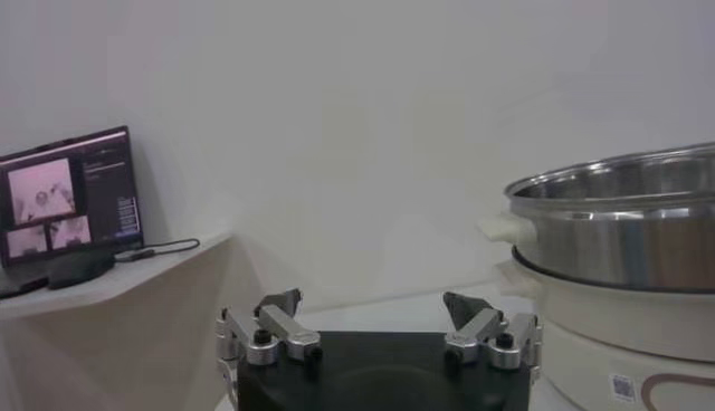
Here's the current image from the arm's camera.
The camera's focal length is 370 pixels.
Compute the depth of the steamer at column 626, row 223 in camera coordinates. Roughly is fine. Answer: It's roughly 28 centimeters from the lens.
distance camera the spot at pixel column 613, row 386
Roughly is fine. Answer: It's about 32 centimeters away.
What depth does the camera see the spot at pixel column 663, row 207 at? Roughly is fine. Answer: About 26 centimeters from the camera.
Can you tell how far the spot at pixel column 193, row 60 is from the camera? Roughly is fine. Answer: 76 centimeters, roughly.
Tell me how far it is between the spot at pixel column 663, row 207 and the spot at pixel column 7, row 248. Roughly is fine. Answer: Roughly 116 centimeters in a straight line.
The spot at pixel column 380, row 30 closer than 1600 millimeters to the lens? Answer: yes
